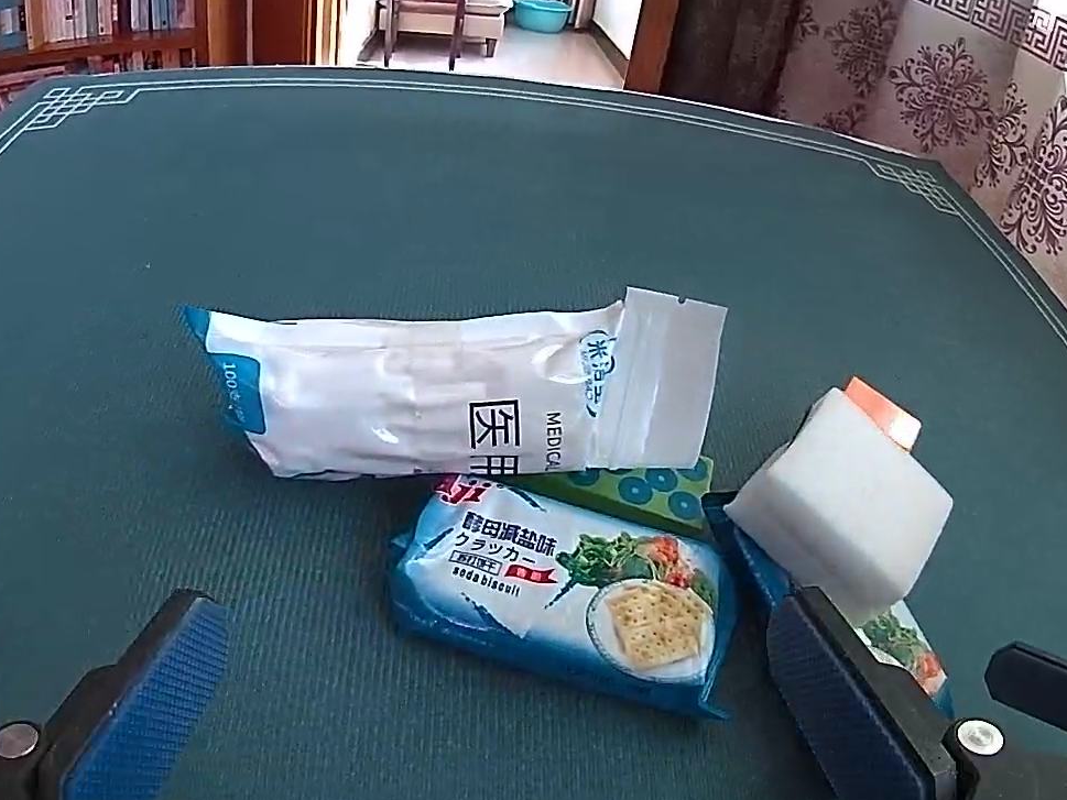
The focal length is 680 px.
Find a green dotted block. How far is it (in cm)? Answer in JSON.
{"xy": [659, 497], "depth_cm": 19.2}
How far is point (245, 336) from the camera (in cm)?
16.2
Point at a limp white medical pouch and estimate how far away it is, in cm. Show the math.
Location: (609, 387)
Opposite edges: (226, 397), (713, 376)
Span in the image = √((713 − 226)² + (397 − 376)²) = 487 px
True span ≈ 12.3 cm
Depth = focal length × true span ÷ span in the image = 680 × 12.3 ÷ 487 = 17.2 cm
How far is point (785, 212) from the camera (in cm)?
36.7
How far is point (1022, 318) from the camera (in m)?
0.341
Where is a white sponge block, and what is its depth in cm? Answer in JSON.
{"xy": [841, 507], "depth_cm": 15.0}
